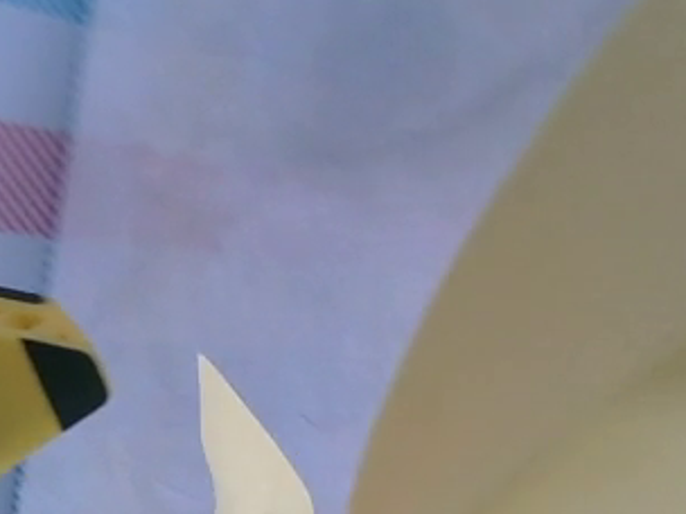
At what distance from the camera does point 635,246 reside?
24.6 centimetres

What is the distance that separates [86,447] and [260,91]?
28.9 cm

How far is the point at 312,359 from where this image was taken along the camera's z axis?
36.9cm

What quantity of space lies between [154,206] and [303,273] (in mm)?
178

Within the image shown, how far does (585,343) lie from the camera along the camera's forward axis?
255mm

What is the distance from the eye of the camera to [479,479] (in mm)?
282

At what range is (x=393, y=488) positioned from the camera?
31.6cm

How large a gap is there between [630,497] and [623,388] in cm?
2.9

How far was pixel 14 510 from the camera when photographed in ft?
2.54

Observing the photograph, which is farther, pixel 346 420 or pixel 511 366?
pixel 346 420

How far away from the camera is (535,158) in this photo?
11.02 inches

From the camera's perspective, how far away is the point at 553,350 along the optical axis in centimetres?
26.4

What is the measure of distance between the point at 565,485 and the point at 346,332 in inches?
4.79

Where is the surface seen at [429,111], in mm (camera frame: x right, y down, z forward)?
(31, -51, 325)

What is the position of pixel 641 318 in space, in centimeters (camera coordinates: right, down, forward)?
(8.0, 1.7, 24.1)

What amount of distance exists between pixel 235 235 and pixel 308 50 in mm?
96

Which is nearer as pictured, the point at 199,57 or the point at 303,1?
the point at 303,1

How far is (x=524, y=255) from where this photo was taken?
0.28m

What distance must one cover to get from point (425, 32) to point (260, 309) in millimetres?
148

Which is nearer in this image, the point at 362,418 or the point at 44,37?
the point at 362,418

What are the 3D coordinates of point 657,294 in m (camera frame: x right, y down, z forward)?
(0.083, 0.010, 0.238)

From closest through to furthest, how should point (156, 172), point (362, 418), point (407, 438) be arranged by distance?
point (407, 438), point (362, 418), point (156, 172)

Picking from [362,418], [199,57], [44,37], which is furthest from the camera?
[44,37]
